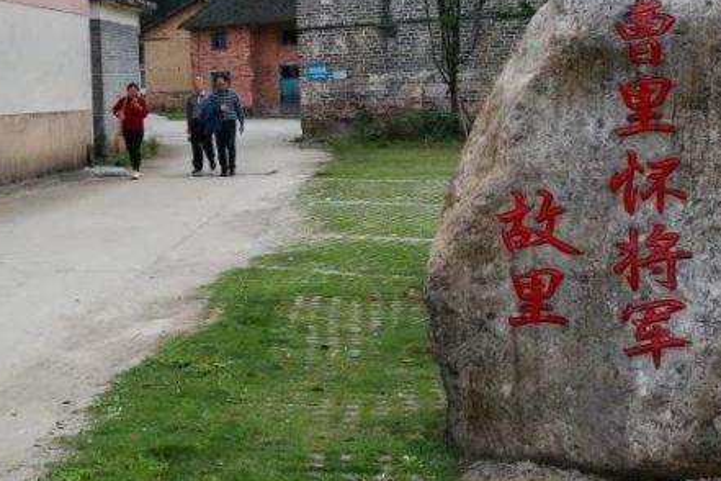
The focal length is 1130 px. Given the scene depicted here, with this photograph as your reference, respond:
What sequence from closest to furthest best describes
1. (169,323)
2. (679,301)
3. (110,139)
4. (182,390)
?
(679,301), (182,390), (169,323), (110,139)

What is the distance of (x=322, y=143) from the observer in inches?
950

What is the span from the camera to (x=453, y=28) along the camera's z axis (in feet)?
69.5

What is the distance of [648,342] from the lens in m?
4.32

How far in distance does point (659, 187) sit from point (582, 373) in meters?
0.75

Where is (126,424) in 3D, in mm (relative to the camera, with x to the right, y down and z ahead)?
(-1042, 818, 4989)

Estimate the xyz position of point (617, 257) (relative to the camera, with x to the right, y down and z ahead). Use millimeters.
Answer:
(949, 59, 4340)

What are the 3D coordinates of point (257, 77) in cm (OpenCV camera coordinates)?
(-377, -595, 4075)

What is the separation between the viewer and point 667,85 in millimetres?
4335

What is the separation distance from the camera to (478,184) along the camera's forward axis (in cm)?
449

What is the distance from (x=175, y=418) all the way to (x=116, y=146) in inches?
617

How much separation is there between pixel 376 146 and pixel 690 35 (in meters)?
18.8

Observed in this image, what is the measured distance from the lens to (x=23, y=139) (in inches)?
598

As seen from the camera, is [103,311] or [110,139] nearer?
[103,311]

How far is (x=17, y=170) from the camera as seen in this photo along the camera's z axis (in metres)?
15.0

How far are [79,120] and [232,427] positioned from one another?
13281 millimetres

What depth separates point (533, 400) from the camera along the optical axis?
444 cm

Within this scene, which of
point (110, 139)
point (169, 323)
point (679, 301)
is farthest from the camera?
point (110, 139)

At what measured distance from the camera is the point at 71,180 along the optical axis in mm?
16244

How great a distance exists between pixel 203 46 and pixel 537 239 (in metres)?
38.2

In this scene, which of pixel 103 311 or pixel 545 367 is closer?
pixel 545 367

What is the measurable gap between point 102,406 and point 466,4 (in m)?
18.8

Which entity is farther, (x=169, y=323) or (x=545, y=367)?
(x=169, y=323)
